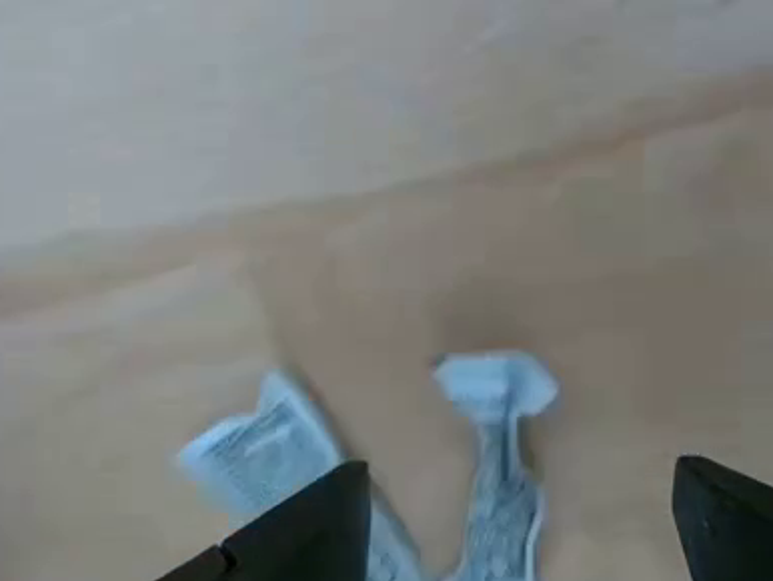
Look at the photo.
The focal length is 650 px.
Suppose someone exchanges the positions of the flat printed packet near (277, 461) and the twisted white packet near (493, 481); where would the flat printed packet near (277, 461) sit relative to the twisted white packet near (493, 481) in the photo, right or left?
Right
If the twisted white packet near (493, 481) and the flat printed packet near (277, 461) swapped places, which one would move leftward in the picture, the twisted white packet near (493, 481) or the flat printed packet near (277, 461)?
The twisted white packet
